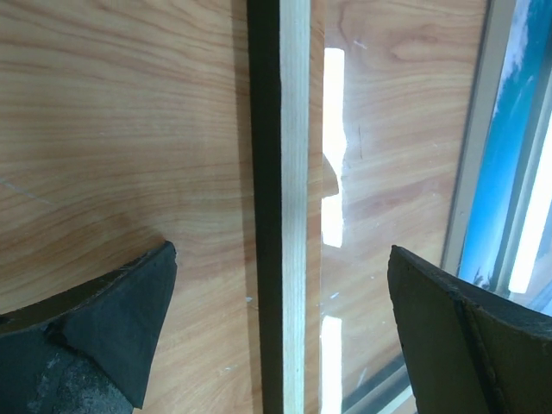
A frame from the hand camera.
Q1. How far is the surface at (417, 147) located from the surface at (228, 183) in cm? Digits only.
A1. 14.7

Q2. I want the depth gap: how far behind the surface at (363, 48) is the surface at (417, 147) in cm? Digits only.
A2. 5.8

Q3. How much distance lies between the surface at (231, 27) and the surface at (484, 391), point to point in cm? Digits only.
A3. 14.1

